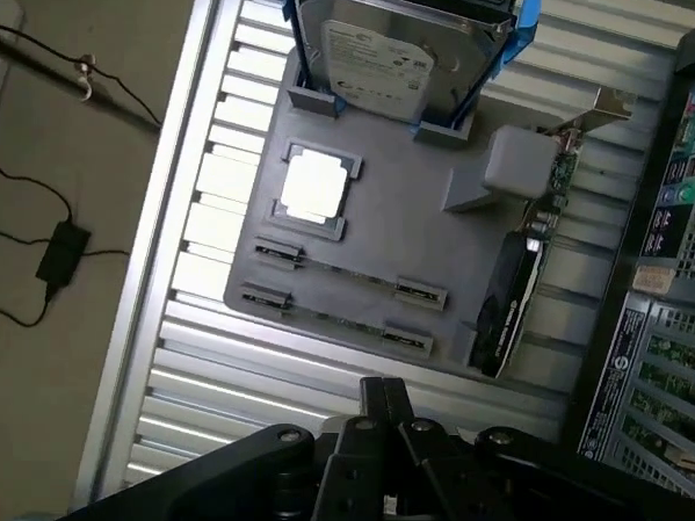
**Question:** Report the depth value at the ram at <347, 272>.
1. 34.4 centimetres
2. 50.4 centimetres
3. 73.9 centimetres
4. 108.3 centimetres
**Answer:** 1

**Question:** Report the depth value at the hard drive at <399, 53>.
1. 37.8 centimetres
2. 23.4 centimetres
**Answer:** 2

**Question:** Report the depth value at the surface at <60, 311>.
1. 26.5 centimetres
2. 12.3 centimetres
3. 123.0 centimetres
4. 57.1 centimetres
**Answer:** 3

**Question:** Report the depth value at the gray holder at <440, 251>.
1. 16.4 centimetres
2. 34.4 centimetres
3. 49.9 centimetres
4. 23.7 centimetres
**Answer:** 2

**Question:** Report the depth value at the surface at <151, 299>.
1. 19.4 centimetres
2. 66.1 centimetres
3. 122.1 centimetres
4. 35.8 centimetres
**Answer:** 4

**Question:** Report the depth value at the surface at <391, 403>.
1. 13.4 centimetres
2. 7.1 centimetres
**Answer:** 1

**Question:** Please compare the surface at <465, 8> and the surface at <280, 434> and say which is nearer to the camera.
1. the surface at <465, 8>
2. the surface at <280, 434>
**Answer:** 2

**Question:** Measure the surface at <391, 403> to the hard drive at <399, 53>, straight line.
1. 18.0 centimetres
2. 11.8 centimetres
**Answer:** 1

